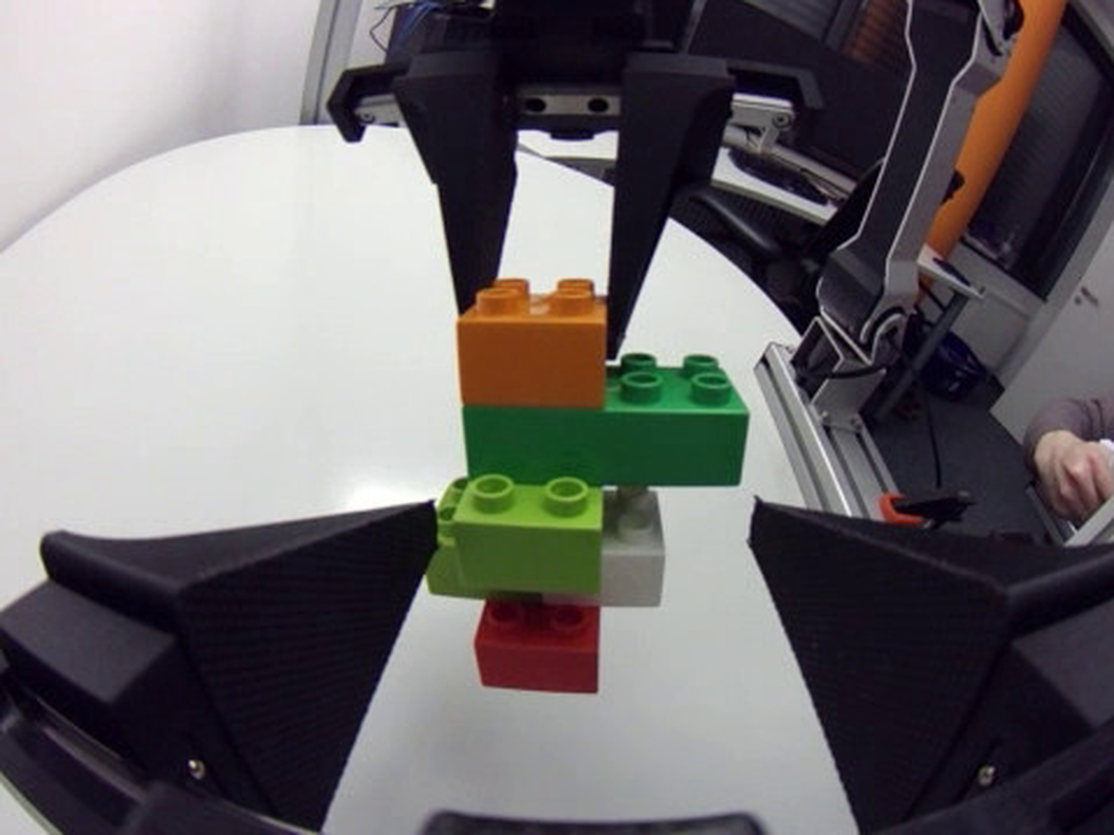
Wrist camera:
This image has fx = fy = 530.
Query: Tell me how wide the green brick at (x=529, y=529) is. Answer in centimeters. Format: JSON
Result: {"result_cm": 3.1}
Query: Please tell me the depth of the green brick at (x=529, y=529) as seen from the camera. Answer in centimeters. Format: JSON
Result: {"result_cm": 10.3}
